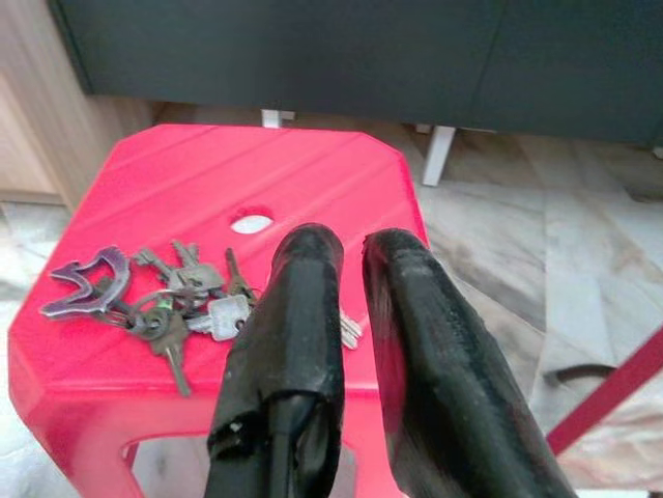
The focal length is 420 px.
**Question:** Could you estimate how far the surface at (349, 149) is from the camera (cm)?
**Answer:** 38 cm

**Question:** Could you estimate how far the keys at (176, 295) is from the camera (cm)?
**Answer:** 24 cm

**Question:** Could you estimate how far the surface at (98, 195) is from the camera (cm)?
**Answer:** 32 cm

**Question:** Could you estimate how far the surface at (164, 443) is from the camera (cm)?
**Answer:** 61 cm

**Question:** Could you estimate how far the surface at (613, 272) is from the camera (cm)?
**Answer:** 90 cm

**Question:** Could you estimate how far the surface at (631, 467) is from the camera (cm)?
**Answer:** 33 cm

